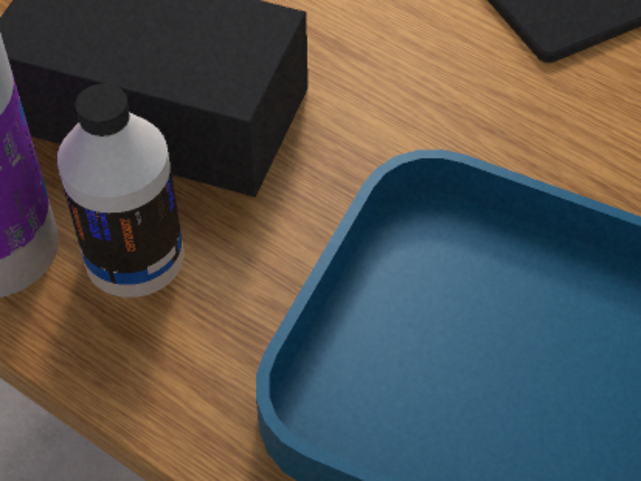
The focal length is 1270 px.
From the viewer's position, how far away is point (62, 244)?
2.913 feet

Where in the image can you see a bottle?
(120, 196)

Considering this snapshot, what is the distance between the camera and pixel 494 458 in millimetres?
784

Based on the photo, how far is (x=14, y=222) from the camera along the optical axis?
81.6cm

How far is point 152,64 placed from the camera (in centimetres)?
87.7

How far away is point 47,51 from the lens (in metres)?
0.88

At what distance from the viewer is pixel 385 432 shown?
795 mm

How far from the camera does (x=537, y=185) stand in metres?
0.86

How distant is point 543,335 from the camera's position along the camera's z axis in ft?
2.74
